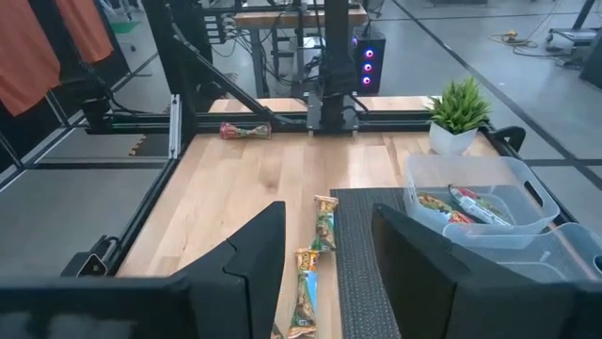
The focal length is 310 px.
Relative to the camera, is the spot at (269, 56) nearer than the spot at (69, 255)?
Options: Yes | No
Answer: No
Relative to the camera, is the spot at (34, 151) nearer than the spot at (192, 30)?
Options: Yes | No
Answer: No
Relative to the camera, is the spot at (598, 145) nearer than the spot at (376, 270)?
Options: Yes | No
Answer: No
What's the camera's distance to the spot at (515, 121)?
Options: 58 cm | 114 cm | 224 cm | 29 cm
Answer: 224 cm
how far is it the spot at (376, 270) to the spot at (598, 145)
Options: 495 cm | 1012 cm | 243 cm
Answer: 243 cm
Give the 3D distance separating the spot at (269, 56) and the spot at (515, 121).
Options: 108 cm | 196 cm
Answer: 196 cm
